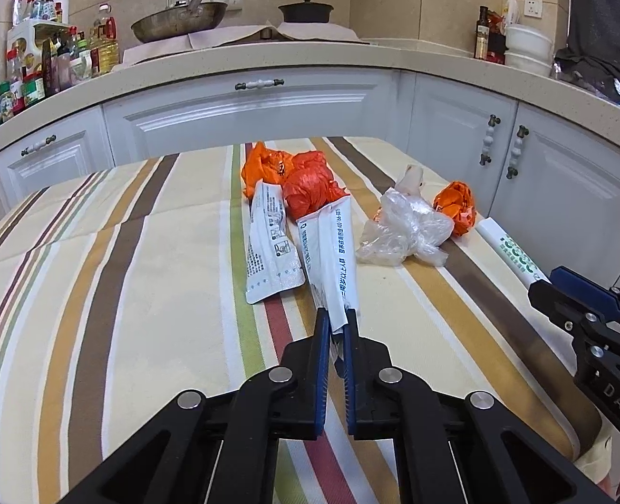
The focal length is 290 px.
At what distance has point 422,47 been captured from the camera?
2.379ft

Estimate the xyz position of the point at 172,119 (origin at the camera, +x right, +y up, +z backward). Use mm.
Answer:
(-331, 307, -588)

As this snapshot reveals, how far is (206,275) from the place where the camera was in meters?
0.214

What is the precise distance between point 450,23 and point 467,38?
3.90 inches

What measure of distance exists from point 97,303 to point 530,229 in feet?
2.284

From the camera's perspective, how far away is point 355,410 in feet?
0.228

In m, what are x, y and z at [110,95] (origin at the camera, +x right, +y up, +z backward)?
(-0.460, 0.342, -0.475)

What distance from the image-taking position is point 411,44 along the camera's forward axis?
744 millimetres

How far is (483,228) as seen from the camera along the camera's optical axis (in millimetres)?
167

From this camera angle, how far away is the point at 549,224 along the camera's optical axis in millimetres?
433

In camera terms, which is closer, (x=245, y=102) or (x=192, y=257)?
(x=192, y=257)

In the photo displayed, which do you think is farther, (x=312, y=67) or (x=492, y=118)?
(x=312, y=67)

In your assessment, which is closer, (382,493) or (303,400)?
(303,400)

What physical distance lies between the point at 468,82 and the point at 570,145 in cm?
27.0

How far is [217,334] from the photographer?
172 mm

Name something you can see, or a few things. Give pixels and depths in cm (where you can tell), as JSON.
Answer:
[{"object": "pan", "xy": [178, 24], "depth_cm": 57.3}, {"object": "counter", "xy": [288, 58], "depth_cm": 58.2}, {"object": "striped table", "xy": [98, 294], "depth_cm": 19.6}, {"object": "small orange bag", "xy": [454, 206], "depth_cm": 23.7}, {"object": "clear plastic bag", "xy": [403, 232]}]

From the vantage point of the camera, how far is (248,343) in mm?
168

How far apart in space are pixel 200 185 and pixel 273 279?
20.9cm
